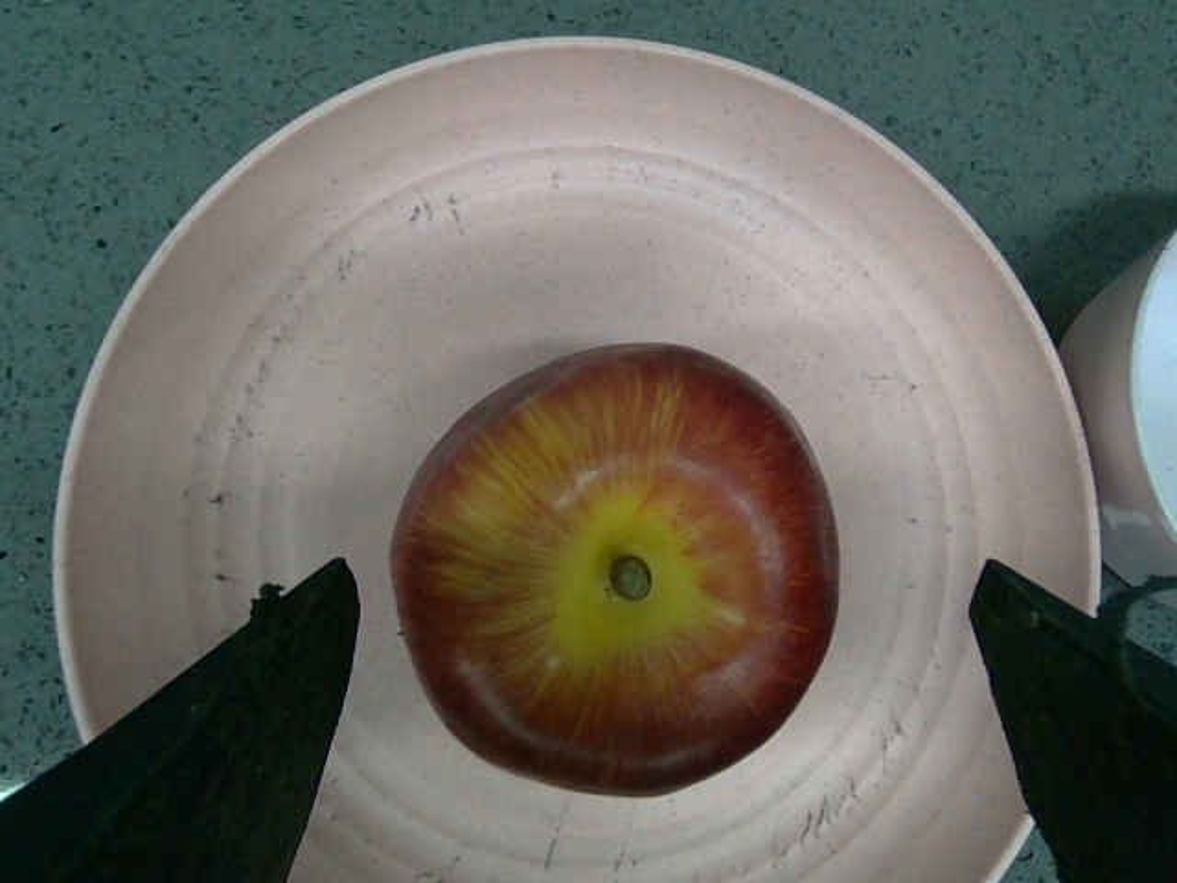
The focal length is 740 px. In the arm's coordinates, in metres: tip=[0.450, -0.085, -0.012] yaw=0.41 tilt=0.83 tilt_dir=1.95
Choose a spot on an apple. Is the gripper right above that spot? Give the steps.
Apple: at (615, 538)
Going straight down, the gripper lands at: (654, 590)
Offset right in the image ~ -0.006 m
Offset up in the image ~ 0.007 m
Image right, in the arm's axes = (cos(yaw), sin(yaw)) = (cos(0.41), sin(0.41)) = (0.917, 0.399)
Image up, in the arm's axes = (-sin(yaw), cos(yaw)) = (-0.399, 0.917)
Move = offset right * image right + offset up * image up = -0.006 * (0.917, 0.399) + 0.007 * (-0.399, 0.917) = (-0.008, 0.004) m
Target = tip + move = (0.450, -0.085) + (-0.008, 0.004) = (0.442, -0.081) m
Length of the move = sqrt((-0.008)**2 + 0.004**2) = 0.009 m
Lined up (within 0.02 m)? 0.009 < 0.02, so yes
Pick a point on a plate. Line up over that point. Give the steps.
Plate: at (488, 212)
Going straight down, the gripper lands at: (654, 590)
Offset right in the image ~ -0.034 m
Offset up in the image ~ 0.099 m
Image right, in the arm's axes = (cos(yaw), sin(yaw)) = (cos(0.41), sin(0.41)) = (0.917, 0.399)
Image up, in the arm's axes = (-sin(yaw), cos(yaw)) = (-0.399, 0.917)
Move = offset right * image right + offset up * image up = -0.034 * (0.917, 0.399) + 0.099 * (-0.399, 0.917) = (-0.071, 0.077) m
Target = tip + move = (0.450, -0.085) + (-0.071, 0.077) = (0.379, -0.008) m
Length of the move = sqrt((-0.071)**2 + 0.077**2) = 0.105 m
Lined up to begin with (within 0.02 m)? 0.105 >= 0.02, so no
